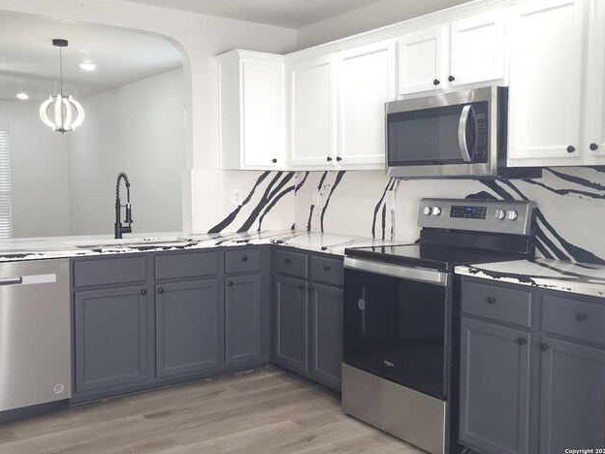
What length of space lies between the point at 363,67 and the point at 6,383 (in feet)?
8.42

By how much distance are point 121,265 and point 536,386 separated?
2.21 metres

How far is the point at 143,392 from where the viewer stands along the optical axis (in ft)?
12.2

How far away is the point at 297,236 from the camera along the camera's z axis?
4.30 m

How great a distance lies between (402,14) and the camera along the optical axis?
3.84 m

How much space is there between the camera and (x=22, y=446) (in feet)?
9.84

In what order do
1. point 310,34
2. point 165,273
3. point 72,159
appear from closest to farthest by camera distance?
point 165,273, point 310,34, point 72,159

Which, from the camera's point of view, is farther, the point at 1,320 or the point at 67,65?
the point at 67,65

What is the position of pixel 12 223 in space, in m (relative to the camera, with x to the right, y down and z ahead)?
(-4.25, -0.05, 9.33)

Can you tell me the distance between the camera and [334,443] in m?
3.03

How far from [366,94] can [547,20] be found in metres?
1.20

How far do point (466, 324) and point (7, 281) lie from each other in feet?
7.30

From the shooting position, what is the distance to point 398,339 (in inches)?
119

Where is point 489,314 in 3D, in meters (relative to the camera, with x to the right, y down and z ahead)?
(0.78, 0.37, 2.66)

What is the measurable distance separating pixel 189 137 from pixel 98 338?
5.03 ft

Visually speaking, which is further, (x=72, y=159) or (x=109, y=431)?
(x=72, y=159)

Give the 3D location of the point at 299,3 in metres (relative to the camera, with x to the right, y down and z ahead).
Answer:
(-0.02, -1.41, 4.03)

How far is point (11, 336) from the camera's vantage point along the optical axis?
3.21 metres

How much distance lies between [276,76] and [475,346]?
2409 mm

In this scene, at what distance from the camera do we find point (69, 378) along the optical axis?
3396 mm

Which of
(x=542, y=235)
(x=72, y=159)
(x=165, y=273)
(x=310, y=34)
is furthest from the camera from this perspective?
(x=72, y=159)

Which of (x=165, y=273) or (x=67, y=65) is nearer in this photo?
(x=165, y=273)

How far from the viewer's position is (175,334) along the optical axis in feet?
12.3
